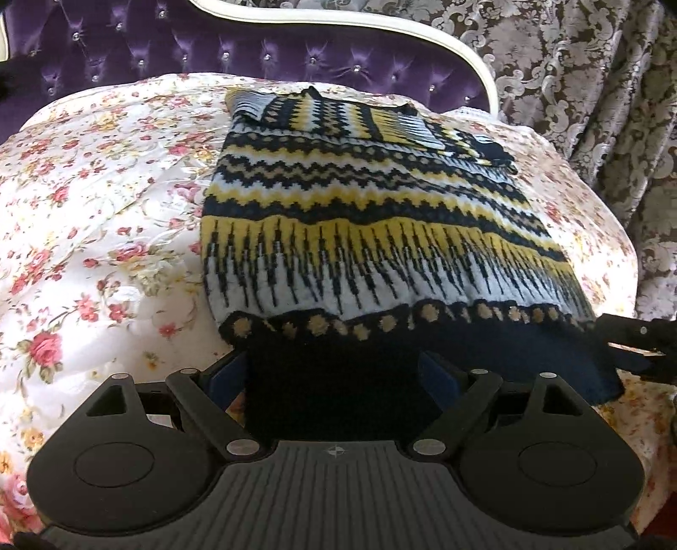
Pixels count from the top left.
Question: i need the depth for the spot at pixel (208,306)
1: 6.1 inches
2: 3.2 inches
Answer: 1

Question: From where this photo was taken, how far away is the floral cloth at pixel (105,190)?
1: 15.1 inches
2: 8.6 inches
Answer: 2

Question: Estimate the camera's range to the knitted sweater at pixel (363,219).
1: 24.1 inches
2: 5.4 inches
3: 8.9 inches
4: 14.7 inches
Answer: 3

